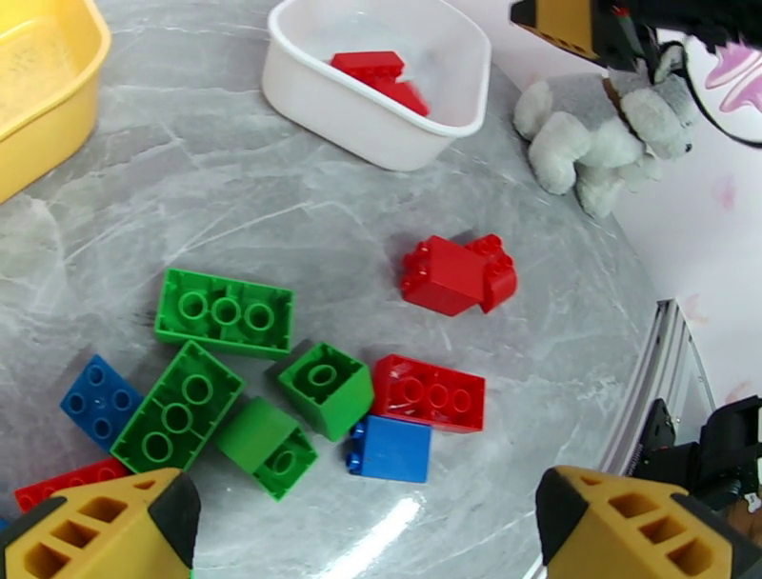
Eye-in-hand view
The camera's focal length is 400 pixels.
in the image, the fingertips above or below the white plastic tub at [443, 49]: below
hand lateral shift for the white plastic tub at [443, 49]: right: 8 cm
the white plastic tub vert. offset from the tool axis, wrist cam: up: 16 cm
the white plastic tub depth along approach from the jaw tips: 39 cm
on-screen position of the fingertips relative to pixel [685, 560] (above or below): above
